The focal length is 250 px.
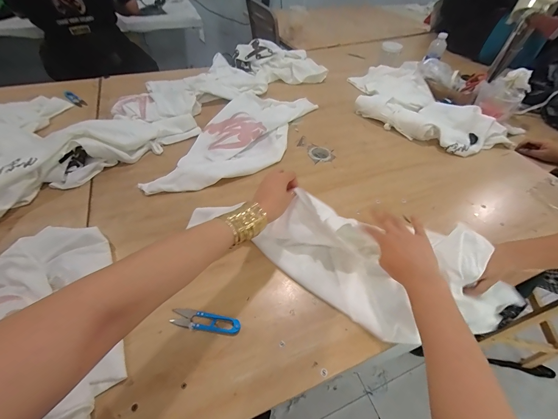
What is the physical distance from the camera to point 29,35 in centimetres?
142.0

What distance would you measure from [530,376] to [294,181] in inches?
57.70

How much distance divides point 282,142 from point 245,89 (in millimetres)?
327

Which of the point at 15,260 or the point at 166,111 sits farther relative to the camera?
the point at 166,111

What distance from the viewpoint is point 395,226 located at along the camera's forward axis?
0.409 meters

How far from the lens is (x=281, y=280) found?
480mm

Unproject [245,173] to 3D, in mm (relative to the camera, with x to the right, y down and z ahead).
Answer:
(-89, -96, 664)

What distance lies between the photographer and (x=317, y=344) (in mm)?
414

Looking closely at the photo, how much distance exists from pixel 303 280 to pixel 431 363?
24.4 centimetres

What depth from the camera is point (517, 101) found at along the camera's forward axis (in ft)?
2.724

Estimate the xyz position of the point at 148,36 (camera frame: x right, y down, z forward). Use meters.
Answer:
(-0.899, -1.190, 1.724)

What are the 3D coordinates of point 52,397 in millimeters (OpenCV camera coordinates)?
(-161, 134, 178)

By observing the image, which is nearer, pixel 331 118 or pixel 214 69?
pixel 331 118

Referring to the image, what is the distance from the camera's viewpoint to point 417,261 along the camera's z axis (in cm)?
35.8

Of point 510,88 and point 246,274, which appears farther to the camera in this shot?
point 510,88

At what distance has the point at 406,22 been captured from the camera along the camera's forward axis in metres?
1.510

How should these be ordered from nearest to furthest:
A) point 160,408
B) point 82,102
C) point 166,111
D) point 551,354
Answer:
point 160,408 → point 166,111 → point 82,102 → point 551,354

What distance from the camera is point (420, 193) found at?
0.651 metres

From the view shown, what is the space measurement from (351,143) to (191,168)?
48.5cm

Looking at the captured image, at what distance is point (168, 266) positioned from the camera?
0.888 feet

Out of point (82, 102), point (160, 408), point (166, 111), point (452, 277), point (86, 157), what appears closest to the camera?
point (160, 408)

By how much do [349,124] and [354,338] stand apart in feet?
2.167

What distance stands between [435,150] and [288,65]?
2.121 ft
